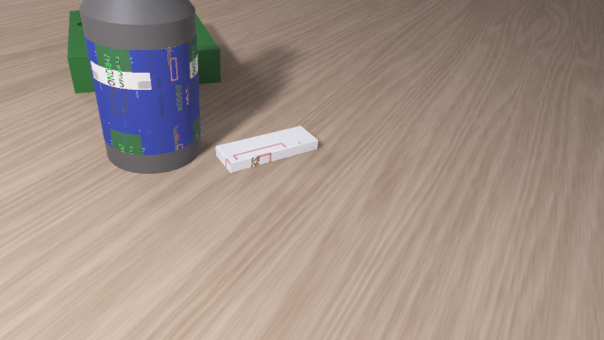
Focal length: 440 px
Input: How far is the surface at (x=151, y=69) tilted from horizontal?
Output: ~90 degrees.
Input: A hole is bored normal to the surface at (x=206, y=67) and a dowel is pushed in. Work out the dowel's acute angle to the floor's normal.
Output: ~90 degrees.
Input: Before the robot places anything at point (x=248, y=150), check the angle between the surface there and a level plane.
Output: ~0 degrees.
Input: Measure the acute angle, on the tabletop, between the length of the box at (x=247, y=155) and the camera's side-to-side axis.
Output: ~33 degrees.
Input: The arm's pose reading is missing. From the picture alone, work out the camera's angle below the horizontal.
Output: ~35 degrees.
